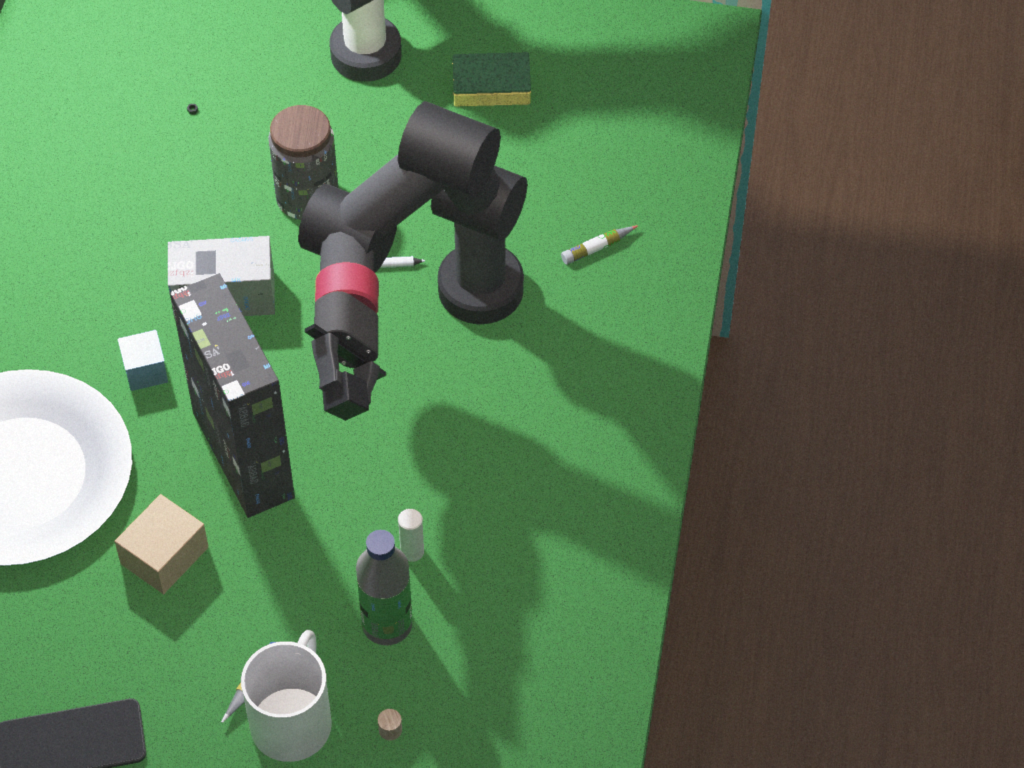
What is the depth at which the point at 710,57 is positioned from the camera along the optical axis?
10.690 feet

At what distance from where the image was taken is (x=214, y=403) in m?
2.764

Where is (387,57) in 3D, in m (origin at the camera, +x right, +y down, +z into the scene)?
(-0.159, -0.417, 3.213)

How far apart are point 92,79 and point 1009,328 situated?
1.524 meters

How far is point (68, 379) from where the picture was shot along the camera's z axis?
9.684ft

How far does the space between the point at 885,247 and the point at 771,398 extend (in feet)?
1.154

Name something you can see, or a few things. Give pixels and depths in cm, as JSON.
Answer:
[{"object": "marker", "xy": [595, 244], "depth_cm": 307.1}, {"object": "cylinder", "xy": [389, 724], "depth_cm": 270.0}]

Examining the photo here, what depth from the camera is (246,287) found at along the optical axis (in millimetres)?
2980

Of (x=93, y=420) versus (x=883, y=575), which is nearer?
(x=93, y=420)

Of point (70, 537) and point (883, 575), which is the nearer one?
point (70, 537)

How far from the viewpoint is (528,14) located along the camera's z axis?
330.0 cm

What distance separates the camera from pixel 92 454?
291.1 cm

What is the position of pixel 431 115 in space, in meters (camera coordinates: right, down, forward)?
(-0.086, -0.288, 2.703)

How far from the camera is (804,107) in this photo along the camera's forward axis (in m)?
4.188

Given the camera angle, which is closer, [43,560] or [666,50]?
[43,560]

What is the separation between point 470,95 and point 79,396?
642mm

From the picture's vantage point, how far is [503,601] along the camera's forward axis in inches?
110.70

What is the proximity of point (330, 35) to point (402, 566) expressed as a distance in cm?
85.9
